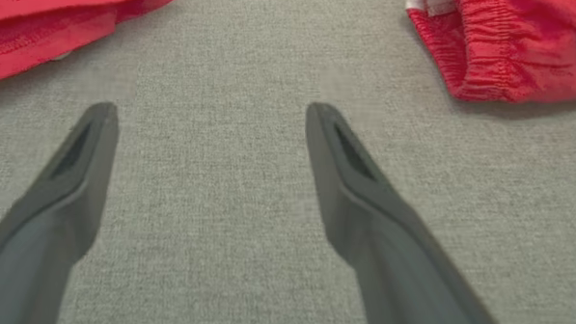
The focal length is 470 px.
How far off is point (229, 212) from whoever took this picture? 19.6 centimeters
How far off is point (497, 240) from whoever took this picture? 20.4 centimeters
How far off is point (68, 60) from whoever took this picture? 24.2 centimeters
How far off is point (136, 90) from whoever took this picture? 23.2 centimeters
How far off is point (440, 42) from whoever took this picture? 26.1 centimeters
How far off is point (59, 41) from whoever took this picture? 22.0 centimeters
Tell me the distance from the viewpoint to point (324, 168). 9.8 centimeters
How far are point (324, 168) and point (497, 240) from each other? 13.1 centimeters
